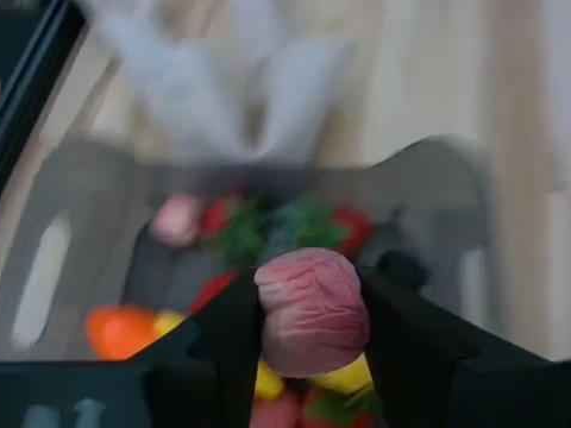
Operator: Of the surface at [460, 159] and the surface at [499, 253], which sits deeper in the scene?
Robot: The surface at [499, 253].
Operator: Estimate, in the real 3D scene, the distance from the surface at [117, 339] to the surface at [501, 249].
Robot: 208 millimetres.
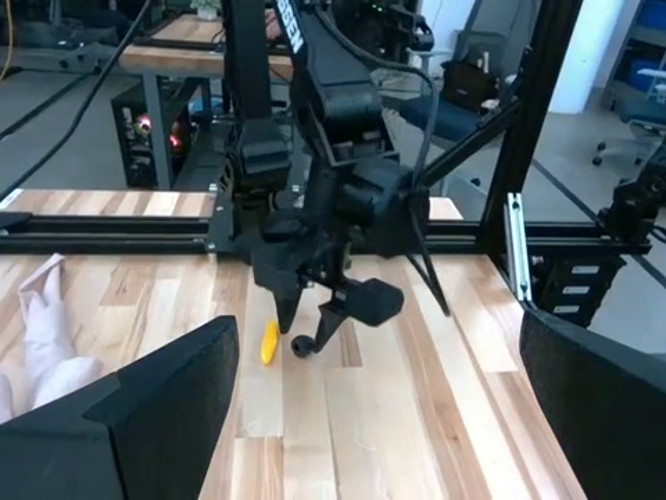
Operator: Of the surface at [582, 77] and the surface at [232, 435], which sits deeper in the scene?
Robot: The surface at [582, 77].
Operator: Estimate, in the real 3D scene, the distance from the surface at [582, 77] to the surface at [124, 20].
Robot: 4251 millimetres.
